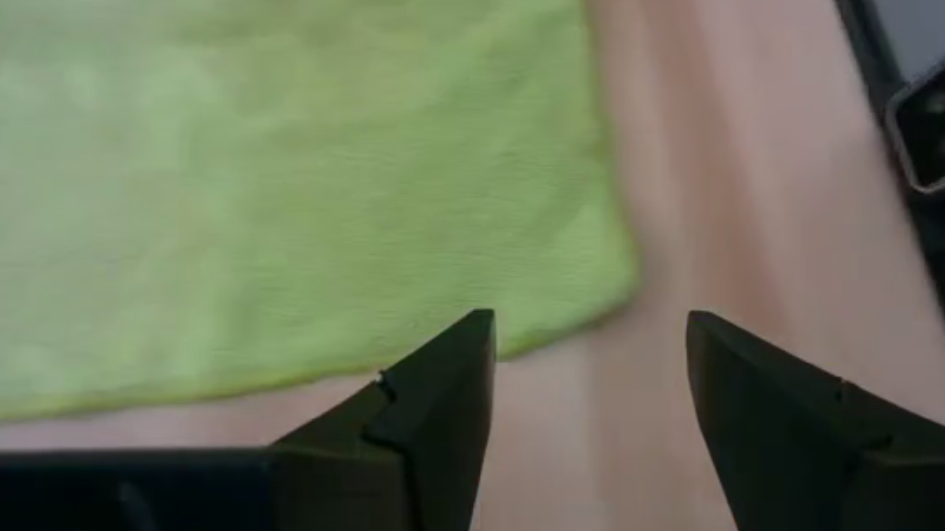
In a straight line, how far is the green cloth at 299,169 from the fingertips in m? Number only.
0.146
